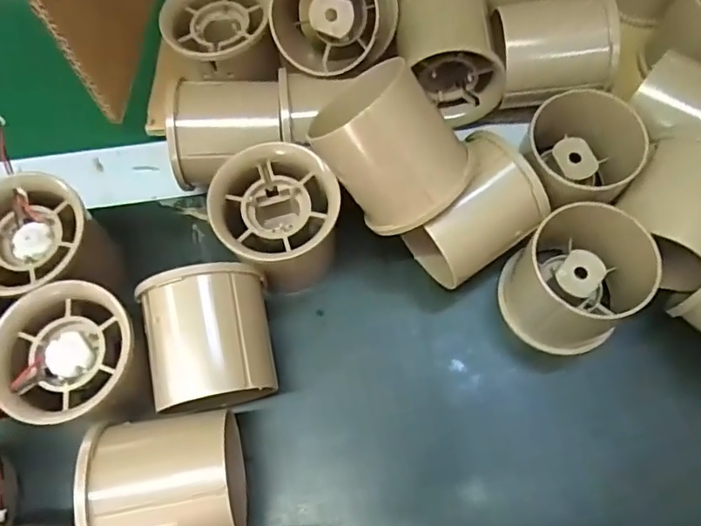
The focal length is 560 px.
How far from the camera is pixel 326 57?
0.939 ft

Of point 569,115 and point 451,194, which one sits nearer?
point 451,194

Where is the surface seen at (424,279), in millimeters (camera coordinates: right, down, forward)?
(36, 8, 275)

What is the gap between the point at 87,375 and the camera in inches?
8.73

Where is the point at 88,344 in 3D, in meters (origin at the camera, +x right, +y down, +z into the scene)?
(-0.106, 0.033, 0.226)

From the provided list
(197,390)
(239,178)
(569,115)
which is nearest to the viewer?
(197,390)

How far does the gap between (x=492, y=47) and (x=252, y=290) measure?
0.161m

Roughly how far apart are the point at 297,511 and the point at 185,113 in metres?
0.199

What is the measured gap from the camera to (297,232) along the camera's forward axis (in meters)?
0.240

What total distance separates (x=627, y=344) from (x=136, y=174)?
26.9 centimetres

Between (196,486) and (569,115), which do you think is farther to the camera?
(569,115)

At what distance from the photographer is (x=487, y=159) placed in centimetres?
23.5

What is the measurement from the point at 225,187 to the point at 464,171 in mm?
102

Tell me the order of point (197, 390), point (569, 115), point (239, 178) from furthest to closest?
point (569, 115) > point (239, 178) > point (197, 390)

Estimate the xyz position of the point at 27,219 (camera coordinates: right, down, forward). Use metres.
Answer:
(-0.144, -0.019, 0.250)

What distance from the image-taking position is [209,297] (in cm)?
23.3

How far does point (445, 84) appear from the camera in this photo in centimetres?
29.3

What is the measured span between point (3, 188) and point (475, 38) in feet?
0.744

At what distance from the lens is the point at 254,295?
0.237 metres

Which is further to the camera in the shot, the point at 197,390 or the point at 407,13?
the point at 407,13

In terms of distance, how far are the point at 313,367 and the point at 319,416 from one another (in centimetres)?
2.4

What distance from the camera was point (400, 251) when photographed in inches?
11.03

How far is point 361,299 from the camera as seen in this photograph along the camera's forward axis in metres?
0.273
